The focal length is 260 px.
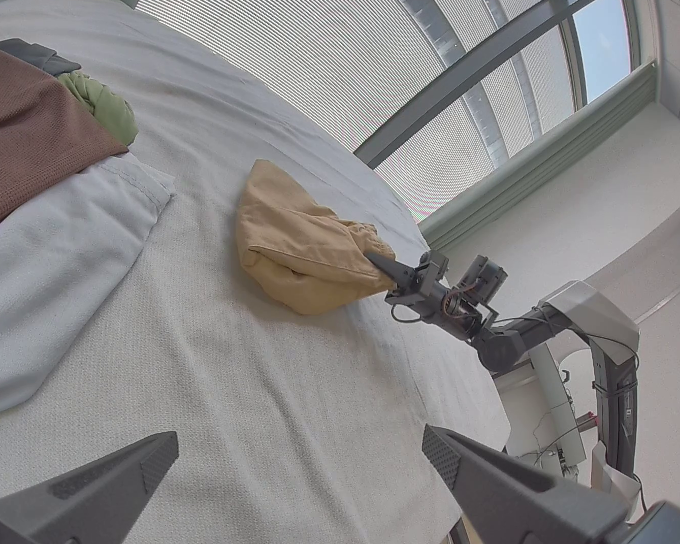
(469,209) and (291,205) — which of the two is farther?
(469,209)

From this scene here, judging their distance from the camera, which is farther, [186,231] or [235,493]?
[186,231]

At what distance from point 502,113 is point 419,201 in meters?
0.793

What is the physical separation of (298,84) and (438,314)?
4.112 feet

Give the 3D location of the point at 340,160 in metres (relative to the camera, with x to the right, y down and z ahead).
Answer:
(0.010, -0.427, 0.989)

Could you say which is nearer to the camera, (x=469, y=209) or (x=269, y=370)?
(x=269, y=370)

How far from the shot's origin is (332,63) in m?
1.091

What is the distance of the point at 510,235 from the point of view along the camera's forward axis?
6.266ft

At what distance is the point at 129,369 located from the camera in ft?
0.446

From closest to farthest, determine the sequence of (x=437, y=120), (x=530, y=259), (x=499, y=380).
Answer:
1. (x=437, y=120)
2. (x=530, y=259)
3. (x=499, y=380)

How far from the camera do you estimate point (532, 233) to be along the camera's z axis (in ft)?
5.951

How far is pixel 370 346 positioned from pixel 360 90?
135.1 centimetres

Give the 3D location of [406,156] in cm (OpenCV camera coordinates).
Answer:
(40.8, -69.1, 153.2)

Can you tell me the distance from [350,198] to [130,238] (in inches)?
24.89

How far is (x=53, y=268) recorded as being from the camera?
107mm

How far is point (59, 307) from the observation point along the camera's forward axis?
0.106m

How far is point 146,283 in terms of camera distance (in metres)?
0.181

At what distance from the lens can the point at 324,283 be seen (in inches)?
12.50

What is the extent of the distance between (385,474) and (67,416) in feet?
1.072

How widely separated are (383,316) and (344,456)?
282 millimetres

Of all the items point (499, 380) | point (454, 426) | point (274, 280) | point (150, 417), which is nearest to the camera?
point (150, 417)

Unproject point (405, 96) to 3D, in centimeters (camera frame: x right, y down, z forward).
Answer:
(38.6, -96.8, 133.7)

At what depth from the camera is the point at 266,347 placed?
0.246 meters
